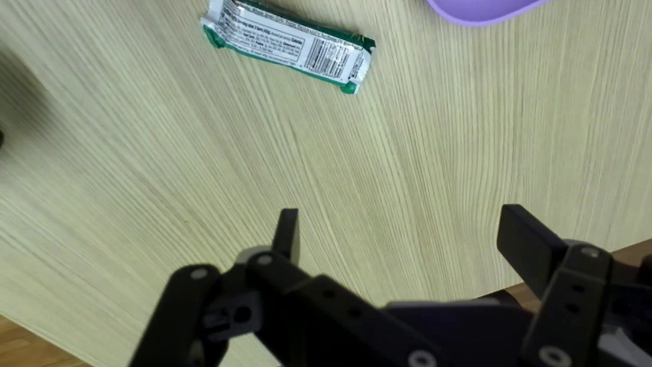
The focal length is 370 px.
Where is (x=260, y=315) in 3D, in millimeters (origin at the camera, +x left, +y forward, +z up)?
(22, 118, -42)

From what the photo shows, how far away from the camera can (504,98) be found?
0.377m

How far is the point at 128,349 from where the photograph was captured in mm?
563

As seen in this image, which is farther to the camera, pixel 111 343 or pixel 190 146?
pixel 111 343

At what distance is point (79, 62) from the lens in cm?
30.1

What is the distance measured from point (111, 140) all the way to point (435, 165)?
1.084ft

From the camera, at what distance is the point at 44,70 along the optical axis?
302 mm

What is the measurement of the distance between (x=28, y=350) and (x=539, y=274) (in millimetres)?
2032

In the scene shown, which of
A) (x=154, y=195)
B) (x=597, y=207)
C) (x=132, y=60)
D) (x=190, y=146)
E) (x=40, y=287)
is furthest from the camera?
(x=597, y=207)

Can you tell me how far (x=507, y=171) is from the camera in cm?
44.1

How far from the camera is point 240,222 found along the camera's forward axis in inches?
17.01

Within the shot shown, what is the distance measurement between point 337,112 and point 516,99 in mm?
184

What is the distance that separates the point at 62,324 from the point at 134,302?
0.356ft

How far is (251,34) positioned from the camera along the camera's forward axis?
10.76 inches

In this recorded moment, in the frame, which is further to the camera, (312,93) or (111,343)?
(111,343)

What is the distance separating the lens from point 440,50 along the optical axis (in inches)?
13.24

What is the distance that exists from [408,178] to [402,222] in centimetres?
7.1

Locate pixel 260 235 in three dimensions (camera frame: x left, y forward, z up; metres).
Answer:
(0.082, 0.449, -0.062)

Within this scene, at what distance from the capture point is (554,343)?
7.4 centimetres

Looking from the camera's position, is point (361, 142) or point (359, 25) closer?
point (359, 25)

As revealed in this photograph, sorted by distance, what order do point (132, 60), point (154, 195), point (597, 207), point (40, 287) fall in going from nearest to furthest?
1. point (132, 60)
2. point (154, 195)
3. point (40, 287)
4. point (597, 207)

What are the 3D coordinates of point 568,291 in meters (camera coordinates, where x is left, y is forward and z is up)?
(-0.060, 0.093, -0.027)

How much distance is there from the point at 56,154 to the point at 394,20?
0.329 m
